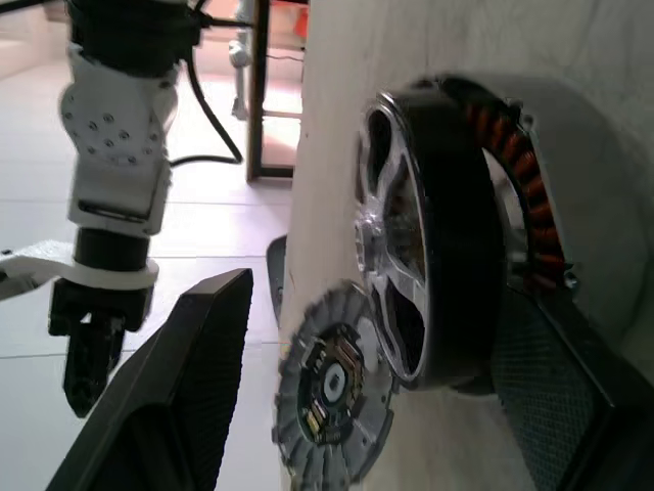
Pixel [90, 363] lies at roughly 8 inches from the camera.
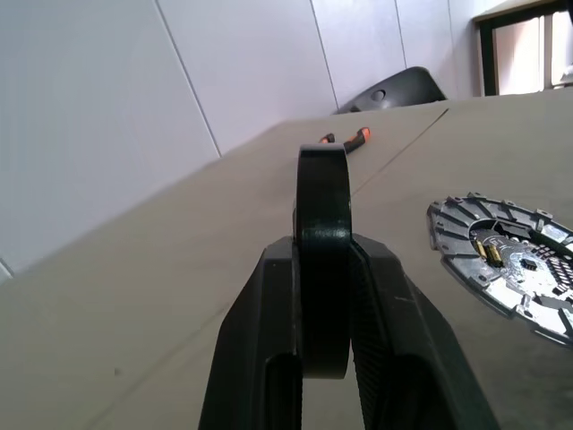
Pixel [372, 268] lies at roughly 3 inches from the camera.
